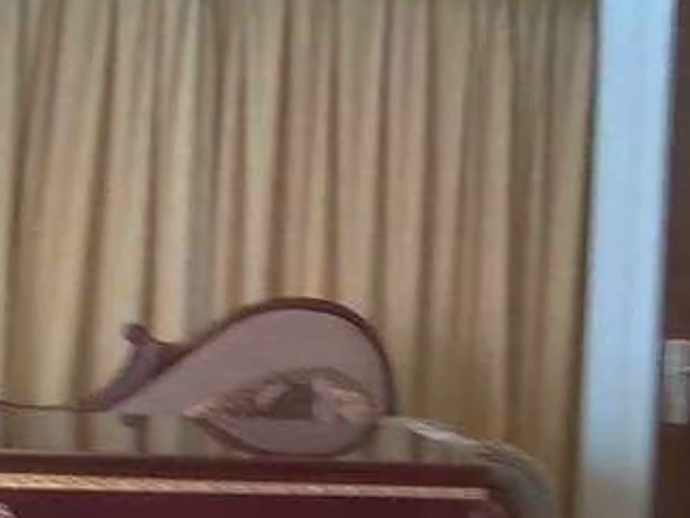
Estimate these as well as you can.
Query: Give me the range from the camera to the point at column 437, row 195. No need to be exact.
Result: It's roughly 3.30 m from the lens.
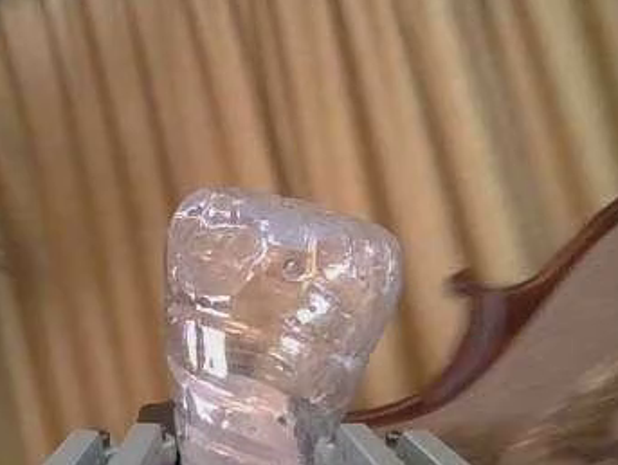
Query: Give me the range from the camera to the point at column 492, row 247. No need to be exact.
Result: It's roughly 2.08 m from the lens.
